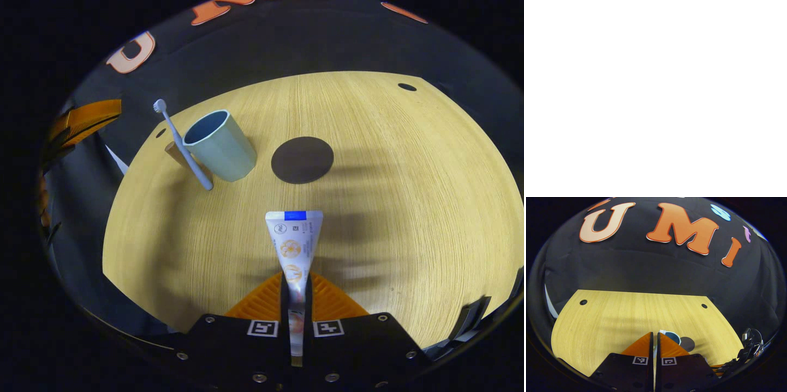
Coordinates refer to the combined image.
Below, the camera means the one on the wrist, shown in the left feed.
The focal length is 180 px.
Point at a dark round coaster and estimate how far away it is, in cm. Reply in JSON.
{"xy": [302, 159], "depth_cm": 24.1}
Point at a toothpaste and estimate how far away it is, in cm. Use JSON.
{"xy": [293, 245], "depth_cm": 11.6}
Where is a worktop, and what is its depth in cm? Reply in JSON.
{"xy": [406, 217], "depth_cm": 17.4}
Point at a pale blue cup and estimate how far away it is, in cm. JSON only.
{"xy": [220, 145], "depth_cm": 19.0}
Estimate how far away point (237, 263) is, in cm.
20.6
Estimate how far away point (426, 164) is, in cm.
18.9
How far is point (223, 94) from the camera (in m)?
0.439
